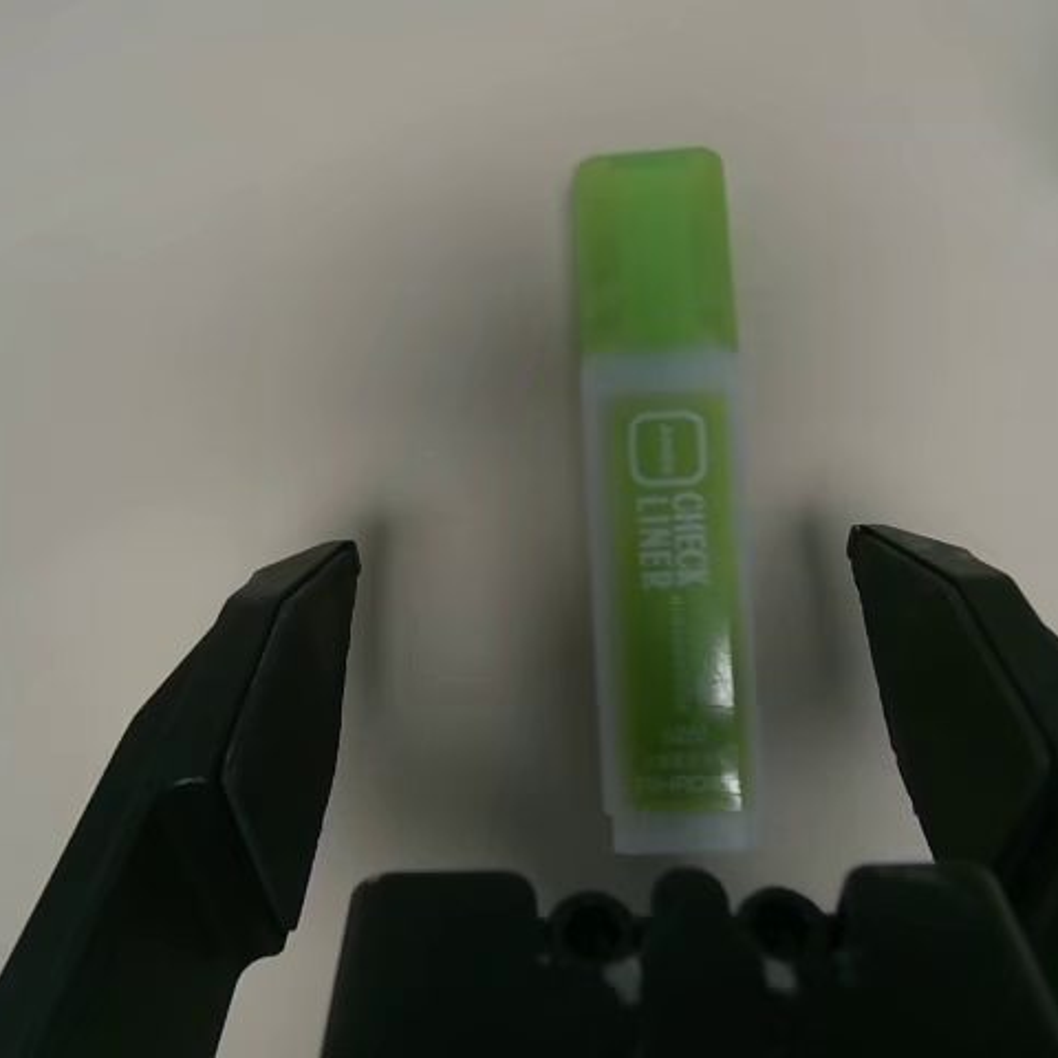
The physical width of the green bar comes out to 2.5 cm.
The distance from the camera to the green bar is 14.1 cm.
